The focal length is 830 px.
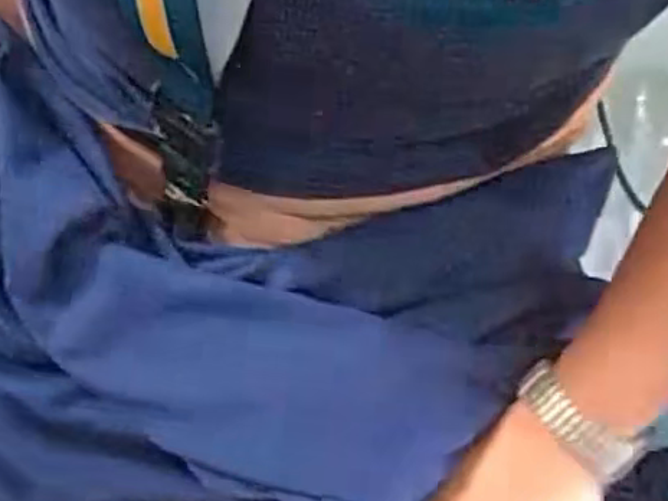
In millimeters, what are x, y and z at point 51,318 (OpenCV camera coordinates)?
(-137, 32, 401)

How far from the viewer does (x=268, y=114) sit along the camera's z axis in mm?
308

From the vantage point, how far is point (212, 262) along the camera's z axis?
402mm

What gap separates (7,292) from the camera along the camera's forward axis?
39.9 cm

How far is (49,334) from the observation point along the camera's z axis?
40.2cm

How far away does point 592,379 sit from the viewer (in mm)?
371

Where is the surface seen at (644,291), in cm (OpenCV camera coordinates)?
(13.2, 1.7, 35.9)

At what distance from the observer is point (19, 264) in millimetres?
398

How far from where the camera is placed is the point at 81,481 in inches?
17.00

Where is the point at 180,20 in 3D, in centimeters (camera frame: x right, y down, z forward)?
(-4.7, -7.0, 24.8)

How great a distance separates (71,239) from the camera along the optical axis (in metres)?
0.398

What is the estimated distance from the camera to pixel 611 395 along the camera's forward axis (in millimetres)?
365
